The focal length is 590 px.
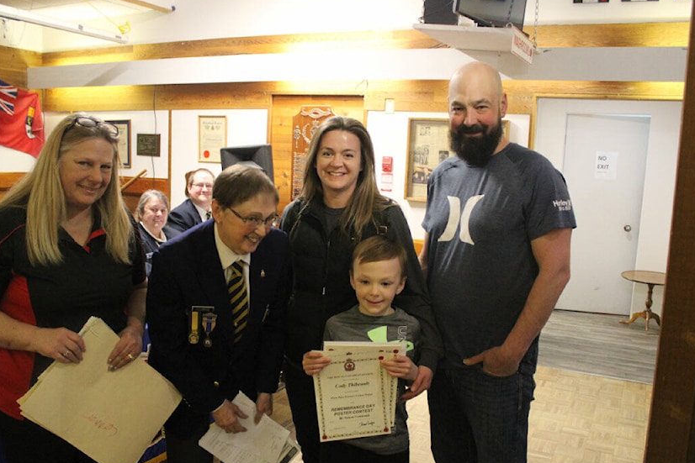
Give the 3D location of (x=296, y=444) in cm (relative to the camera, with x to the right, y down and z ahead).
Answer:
(-17, 73, 200)

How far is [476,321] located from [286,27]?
5.54 metres

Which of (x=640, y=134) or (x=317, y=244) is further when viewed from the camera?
(x=640, y=134)

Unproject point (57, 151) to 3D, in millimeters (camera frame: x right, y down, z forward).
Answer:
(-840, -231, 1697)

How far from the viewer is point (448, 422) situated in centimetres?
217

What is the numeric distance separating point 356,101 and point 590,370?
354 cm

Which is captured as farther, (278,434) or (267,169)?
(267,169)

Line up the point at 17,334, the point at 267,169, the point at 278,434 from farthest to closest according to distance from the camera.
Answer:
the point at 267,169
the point at 278,434
the point at 17,334

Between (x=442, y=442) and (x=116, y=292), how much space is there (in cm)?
128

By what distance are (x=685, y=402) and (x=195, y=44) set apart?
7.36 meters

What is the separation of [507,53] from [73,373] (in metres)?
4.60

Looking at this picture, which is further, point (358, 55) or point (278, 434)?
point (358, 55)

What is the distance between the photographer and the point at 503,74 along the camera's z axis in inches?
209

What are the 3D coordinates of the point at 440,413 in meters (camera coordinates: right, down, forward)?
(0.34, 0.68, 2.18)

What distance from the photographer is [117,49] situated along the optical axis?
7.92 m

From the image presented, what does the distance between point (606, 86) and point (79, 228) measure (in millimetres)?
5040

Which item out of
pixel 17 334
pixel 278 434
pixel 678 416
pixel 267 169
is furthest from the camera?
pixel 267 169

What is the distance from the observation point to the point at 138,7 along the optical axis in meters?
7.52

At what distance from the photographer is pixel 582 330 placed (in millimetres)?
6544

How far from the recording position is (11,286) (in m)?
1.67

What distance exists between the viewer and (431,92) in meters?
6.00

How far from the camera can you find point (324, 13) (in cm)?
648

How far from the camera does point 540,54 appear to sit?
525 centimetres
